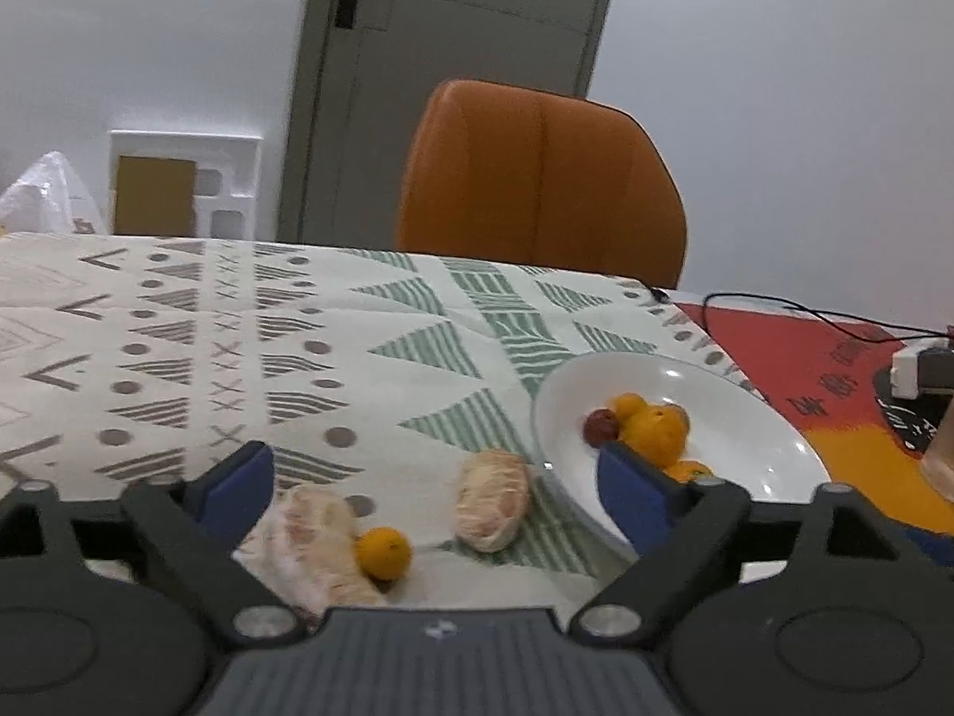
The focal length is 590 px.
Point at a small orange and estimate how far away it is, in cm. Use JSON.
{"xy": [385, 554], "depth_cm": 24.2}
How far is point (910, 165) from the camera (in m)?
0.71
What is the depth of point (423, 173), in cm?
72.4
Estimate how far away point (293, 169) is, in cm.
166.3
